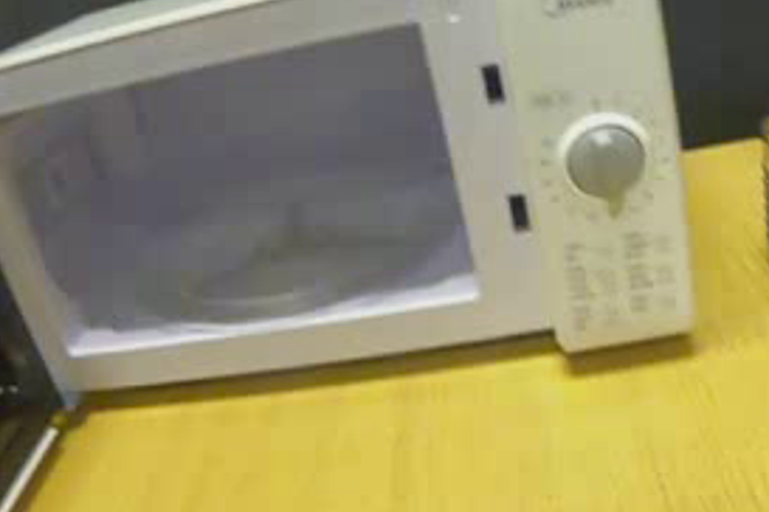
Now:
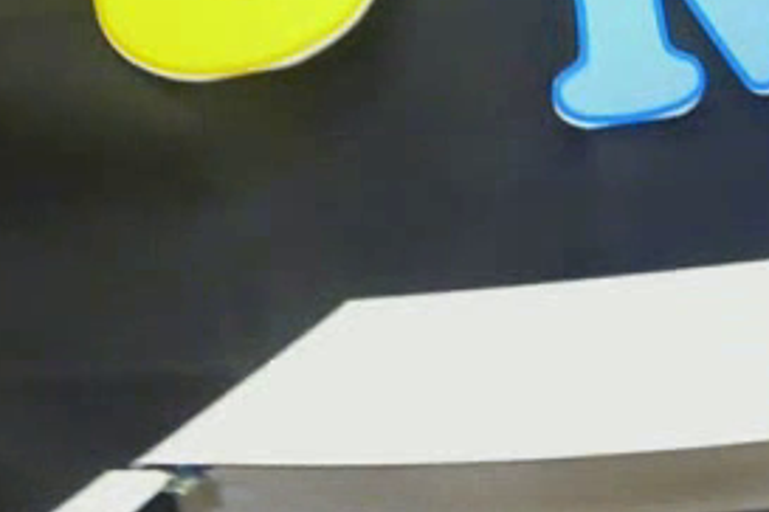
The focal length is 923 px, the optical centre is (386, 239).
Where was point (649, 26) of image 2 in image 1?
out of view
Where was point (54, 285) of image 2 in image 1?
out of view
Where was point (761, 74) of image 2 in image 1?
out of view
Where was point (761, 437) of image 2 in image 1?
out of view
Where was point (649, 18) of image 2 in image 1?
out of view
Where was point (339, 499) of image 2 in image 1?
[28, 75]
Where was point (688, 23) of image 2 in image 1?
out of view
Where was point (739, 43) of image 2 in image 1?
out of view
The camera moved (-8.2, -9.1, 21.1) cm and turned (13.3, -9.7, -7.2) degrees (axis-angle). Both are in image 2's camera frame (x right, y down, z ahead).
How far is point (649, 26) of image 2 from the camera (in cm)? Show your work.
Match in image 1: out of view, so can't triangulate
Depth ≈ 62.9 cm
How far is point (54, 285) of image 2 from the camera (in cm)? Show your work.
Match in image 1: out of view, so can't triangulate
Depth ≈ 76.7 cm
